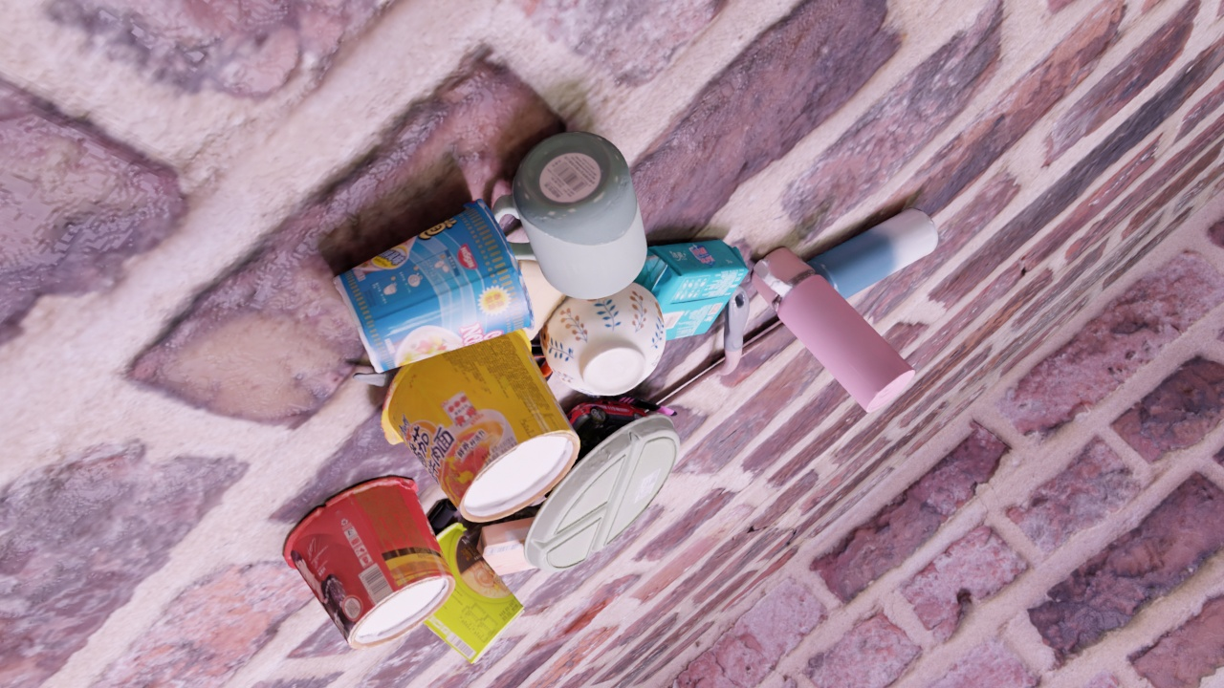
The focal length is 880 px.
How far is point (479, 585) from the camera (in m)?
0.902
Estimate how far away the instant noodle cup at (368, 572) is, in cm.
82.5
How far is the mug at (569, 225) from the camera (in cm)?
63.0
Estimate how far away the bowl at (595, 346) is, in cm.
77.1
